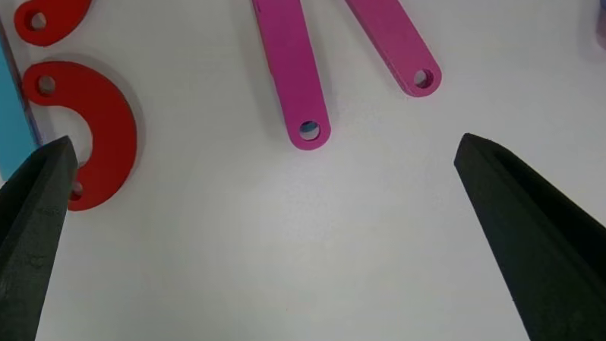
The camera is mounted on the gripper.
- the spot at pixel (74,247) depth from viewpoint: 9.2 inches
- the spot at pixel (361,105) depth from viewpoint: 9.6 inches
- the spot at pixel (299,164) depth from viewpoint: 9.6 inches
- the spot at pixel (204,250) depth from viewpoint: 9.7 inches
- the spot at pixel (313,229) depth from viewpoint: 10.0 inches
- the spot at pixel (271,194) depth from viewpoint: 9.7 inches
